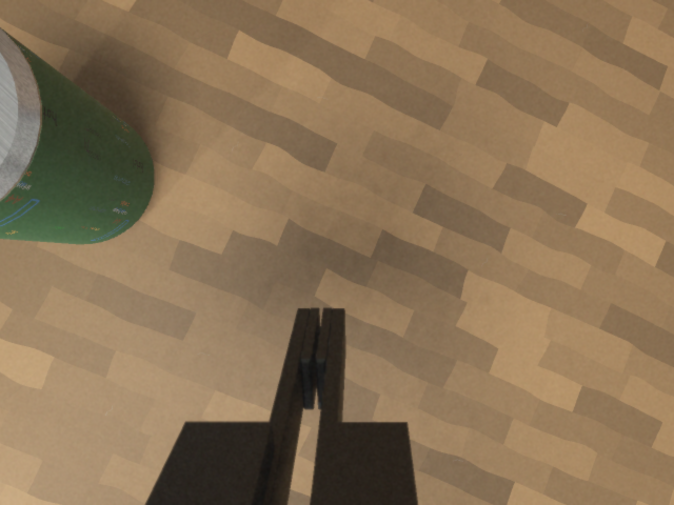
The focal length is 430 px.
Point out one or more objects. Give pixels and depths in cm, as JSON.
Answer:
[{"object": "can", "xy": [12, 140], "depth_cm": 13.5}]

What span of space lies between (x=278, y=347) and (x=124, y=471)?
0.107 m

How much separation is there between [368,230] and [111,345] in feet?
0.515

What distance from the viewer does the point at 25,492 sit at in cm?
23.8

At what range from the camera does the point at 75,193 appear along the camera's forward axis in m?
0.171

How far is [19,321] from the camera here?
0.786 ft

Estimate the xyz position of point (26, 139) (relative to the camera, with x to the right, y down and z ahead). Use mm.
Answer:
(-96, -35, 138)

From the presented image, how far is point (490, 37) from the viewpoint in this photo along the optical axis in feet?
0.853

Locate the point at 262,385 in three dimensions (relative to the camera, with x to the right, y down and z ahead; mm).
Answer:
(-42, 76, 247)

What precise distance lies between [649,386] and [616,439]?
0.039 meters

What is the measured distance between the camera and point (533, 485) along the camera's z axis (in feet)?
0.840

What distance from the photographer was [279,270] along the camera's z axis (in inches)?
9.80

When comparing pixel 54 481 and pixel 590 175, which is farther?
pixel 590 175

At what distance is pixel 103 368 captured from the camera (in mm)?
242

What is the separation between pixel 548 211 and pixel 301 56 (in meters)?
0.176

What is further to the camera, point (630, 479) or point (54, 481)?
point (630, 479)

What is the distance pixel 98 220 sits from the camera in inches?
7.98
